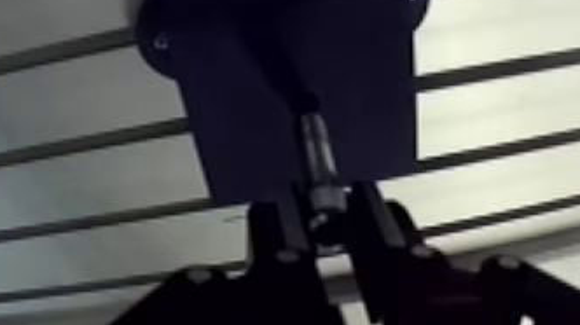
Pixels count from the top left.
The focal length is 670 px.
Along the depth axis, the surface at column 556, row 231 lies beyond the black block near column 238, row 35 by 186 mm.
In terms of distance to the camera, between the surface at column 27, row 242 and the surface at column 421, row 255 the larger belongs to the surface at column 27, row 242.
